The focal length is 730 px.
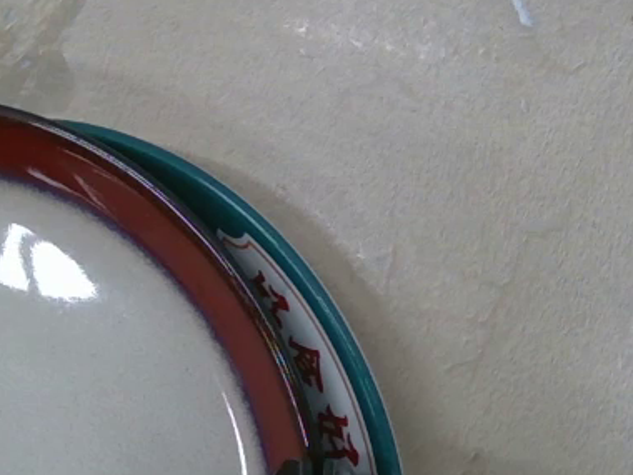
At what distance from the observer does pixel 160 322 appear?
171 mm

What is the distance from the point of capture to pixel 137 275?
0.566ft

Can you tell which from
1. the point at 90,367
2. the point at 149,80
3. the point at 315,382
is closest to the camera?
the point at 315,382

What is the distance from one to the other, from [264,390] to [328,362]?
0.016 meters

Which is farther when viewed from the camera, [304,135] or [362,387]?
[304,135]

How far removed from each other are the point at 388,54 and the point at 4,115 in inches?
3.68

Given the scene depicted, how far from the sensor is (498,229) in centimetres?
17.1

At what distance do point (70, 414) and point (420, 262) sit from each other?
0.094 meters

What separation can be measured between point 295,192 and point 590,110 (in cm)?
7.3

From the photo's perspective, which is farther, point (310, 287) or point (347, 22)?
point (347, 22)

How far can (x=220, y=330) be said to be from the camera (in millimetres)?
164

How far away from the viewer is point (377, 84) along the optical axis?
7.18 inches

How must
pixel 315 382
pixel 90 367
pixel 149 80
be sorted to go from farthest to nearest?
pixel 149 80 → pixel 90 367 → pixel 315 382

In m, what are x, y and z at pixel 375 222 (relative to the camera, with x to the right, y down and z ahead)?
(0.015, -0.003, 0.179)

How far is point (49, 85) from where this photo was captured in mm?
209

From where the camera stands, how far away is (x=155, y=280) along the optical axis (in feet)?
0.561

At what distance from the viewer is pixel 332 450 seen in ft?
0.503

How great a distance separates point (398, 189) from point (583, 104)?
0.047 meters

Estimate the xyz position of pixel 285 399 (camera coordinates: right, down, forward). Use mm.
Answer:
(-7, 35, 153)

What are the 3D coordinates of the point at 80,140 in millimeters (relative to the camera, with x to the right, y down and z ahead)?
(-54, -22, 169)

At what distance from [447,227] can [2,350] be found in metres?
0.116

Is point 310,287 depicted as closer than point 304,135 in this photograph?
Yes

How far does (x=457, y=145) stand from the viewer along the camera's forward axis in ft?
0.576
